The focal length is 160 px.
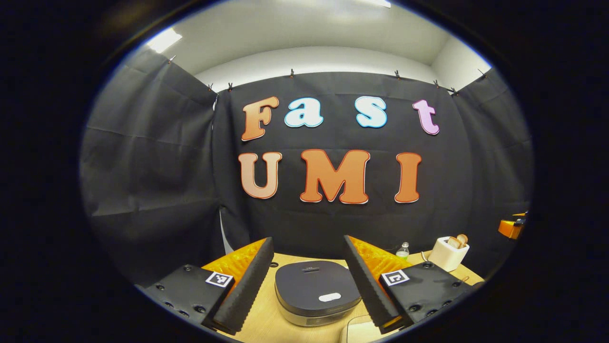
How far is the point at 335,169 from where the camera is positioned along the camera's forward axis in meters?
0.80

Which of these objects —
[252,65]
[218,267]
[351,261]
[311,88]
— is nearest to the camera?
[218,267]

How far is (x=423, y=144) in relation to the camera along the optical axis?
0.69m

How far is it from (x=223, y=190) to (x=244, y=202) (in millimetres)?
194

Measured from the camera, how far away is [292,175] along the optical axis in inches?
33.70

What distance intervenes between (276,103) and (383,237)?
1159mm

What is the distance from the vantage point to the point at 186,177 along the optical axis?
73.1cm

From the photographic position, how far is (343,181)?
78.5cm

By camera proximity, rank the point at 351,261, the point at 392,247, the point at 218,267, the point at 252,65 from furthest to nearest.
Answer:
the point at 252,65 > the point at 392,247 > the point at 351,261 > the point at 218,267

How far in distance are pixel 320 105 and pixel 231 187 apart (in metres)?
0.88

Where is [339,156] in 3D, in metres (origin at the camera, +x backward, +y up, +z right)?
(-0.792, 0.105, 0.187)

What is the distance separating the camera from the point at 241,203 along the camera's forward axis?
1029 millimetres

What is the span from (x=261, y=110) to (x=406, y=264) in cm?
109.0

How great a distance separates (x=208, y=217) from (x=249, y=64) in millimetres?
1444

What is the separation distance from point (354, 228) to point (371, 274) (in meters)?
0.78

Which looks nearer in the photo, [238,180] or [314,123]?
[314,123]

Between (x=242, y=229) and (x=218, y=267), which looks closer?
(x=218, y=267)

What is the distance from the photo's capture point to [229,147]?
101.2 centimetres

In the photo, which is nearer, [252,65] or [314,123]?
[314,123]

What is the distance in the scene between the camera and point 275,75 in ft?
3.02

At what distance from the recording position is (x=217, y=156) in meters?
1.00

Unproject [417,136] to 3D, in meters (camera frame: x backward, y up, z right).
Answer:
(-0.698, 0.248, 0.665)

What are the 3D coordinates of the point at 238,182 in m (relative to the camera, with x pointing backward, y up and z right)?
(-1.018, -0.069, -0.481)
